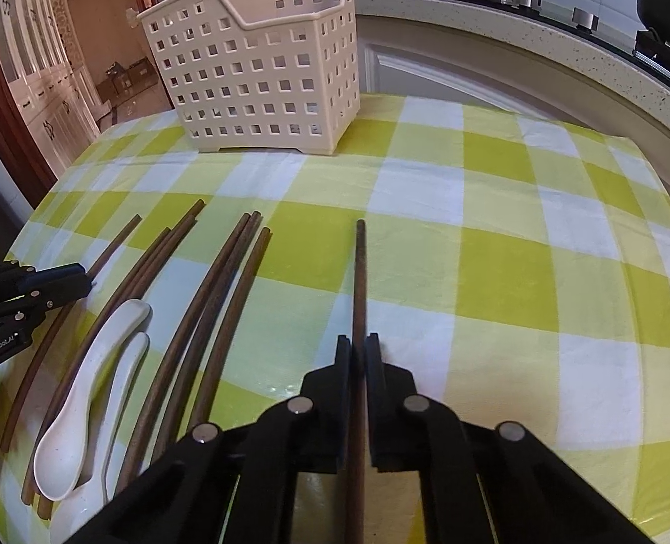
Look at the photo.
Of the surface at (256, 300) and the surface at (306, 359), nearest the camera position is the surface at (306, 359).
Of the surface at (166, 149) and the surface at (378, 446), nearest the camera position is the surface at (378, 446).
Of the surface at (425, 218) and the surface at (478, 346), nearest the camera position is the surface at (478, 346).
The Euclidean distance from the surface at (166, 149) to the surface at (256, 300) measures 23.5 centimeters.
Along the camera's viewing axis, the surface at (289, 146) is 22.0 centimeters out.
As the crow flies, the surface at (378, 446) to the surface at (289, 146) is 21.1 centimeters.
